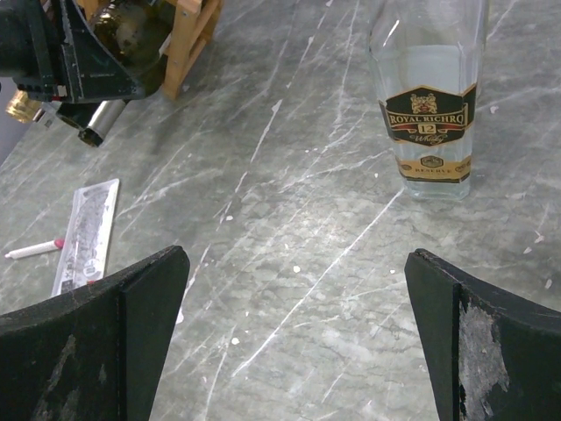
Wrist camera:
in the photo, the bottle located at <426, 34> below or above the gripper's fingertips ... Above.
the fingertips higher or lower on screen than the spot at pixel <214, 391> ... Higher.
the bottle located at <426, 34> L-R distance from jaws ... Right: 70 millimetres.
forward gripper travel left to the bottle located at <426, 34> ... 129 millimetres.
